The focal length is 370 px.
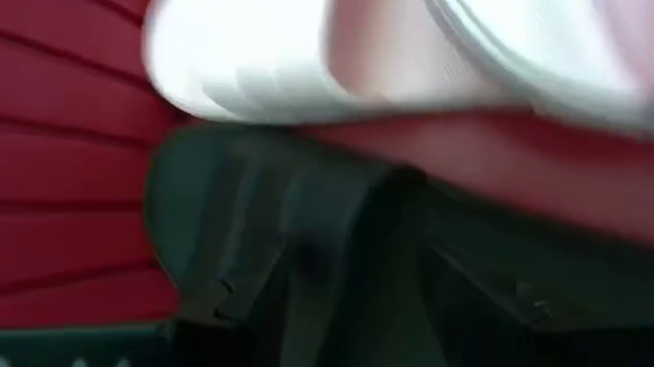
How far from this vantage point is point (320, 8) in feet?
0.37

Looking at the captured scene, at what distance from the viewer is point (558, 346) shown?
0.165ft

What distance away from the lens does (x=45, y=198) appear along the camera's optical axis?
153mm

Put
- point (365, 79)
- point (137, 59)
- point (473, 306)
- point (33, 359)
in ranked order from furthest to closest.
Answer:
point (137, 59), point (365, 79), point (473, 306), point (33, 359)

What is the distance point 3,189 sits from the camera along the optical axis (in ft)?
0.46

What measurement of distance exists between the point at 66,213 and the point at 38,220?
11 mm

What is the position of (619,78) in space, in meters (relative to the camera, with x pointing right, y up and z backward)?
(0.061, 0.022, -0.077)

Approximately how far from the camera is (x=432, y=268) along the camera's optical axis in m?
0.09

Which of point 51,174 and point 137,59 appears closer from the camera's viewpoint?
point 51,174

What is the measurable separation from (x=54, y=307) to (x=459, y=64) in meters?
0.19

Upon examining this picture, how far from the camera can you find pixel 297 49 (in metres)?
0.12

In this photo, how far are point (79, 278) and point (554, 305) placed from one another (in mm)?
185

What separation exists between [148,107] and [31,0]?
2.53 inches

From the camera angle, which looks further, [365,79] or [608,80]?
[365,79]

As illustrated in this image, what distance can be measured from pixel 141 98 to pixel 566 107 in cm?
18.8

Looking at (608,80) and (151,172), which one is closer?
(608,80)

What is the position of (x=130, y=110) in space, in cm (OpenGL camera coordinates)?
(-10.1, 3.8, -18.5)

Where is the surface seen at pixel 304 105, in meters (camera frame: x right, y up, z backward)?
(-0.008, 0.028, -0.133)

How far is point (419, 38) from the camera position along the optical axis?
117 millimetres

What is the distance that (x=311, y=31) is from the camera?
0.12 metres

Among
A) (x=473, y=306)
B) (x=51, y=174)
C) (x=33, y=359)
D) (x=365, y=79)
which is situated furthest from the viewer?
(x=51, y=174)

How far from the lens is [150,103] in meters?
0.20

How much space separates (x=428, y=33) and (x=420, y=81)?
1.5 cm
